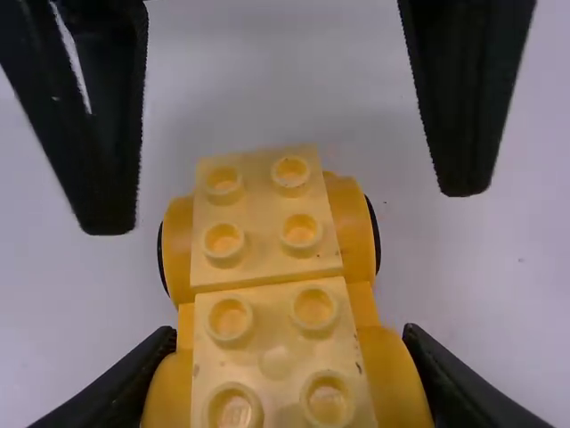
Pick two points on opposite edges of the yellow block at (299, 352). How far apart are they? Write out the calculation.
Actual size: about 3.1 cm
Edges: (194, 352), (360, 352)
Size in pixels = 360 - 194 = 166 px
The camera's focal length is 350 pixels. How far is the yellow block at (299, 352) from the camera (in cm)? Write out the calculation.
Distance from the camera = focal length * actual size / size in pixels = 350 * 3.1 / 166 = 6.5 cm
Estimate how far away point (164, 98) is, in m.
0.179
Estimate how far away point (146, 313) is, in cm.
11.2
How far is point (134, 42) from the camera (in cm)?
9.5
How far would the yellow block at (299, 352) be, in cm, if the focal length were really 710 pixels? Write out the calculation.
Distance from the camera = focal length * actual size / size in pixels = 710 * 3.1 / 166 = 13.3 cm
